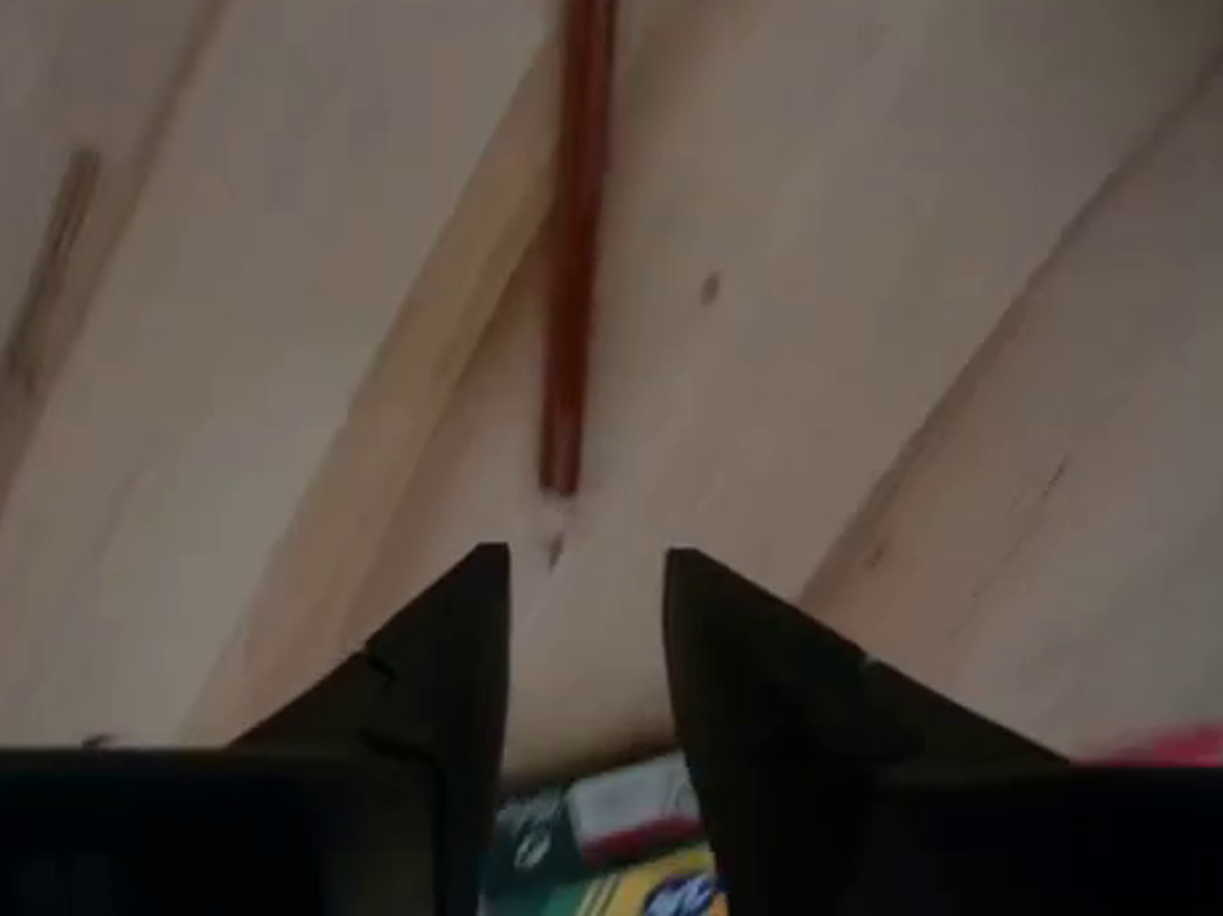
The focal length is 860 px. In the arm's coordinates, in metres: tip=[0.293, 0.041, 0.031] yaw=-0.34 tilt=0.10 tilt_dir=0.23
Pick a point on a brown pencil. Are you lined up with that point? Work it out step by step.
Brown pencil: at (574, 227)
Spot straight below the gripper: (559, 477)
Error right in the image: about 0.002 m
Error up in the image: about 0.043 m
Image right, in the arm's axes = (cos(yaw), sin(yaw)) = (cos(-0.34), sin(-0.34)) = (0.943, -0.333)
Image up, in the arm's axes = (-sin(yaw), cos(yaw)) = (0.333, 0.943)
Move = error right * image right + error up * image up = 0.002 * (0.943, -0.333) + 0.043 * (0.333, 0.943) = (0.016, 0.040) m
Target = tip + move = (0.293, 0.041) + (0.016, 0.040) = (0.309, 0.081) m
Distance to move = sqrt(0.016^2 + 0.040^2) = 0.043 m
Lined up (within 0.02 m)? 0.043 >= 0.02, so no
